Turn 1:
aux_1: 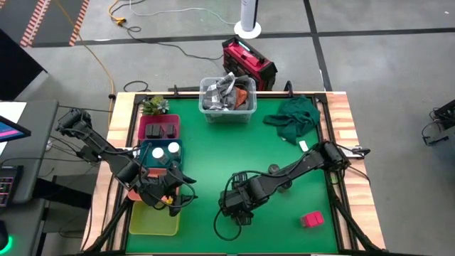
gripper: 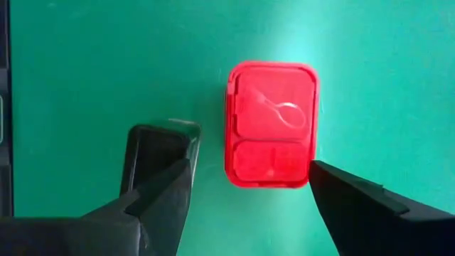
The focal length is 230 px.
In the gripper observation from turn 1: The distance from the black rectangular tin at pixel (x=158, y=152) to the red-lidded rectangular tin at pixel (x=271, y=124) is 0.06m.
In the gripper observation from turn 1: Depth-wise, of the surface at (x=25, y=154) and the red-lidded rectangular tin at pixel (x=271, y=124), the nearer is the red-lidded rectangular tin at pixel (x=271, y=124).
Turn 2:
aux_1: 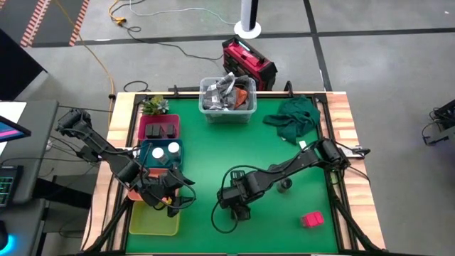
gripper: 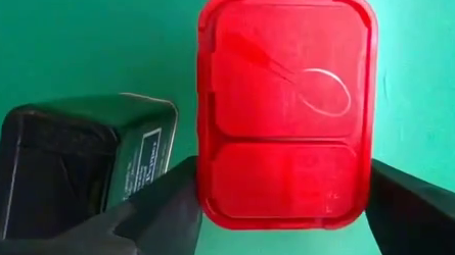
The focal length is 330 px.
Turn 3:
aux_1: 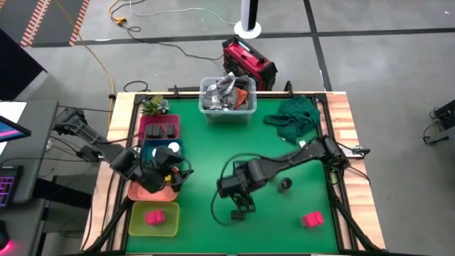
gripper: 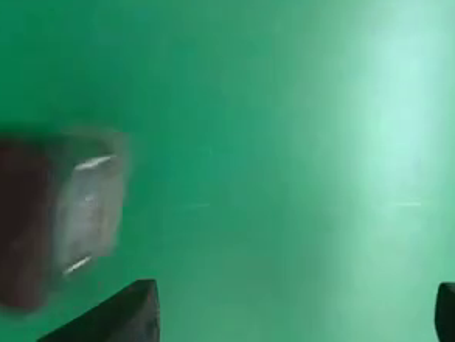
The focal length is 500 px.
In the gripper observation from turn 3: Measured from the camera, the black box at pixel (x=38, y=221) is 0.16m away.
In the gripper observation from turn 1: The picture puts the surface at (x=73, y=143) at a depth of 0.19m.
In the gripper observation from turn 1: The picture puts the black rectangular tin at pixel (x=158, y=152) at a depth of 0.11m.
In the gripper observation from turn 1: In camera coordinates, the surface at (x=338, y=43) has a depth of 0.20m.
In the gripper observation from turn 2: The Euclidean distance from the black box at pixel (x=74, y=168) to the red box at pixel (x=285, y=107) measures 0.06m.
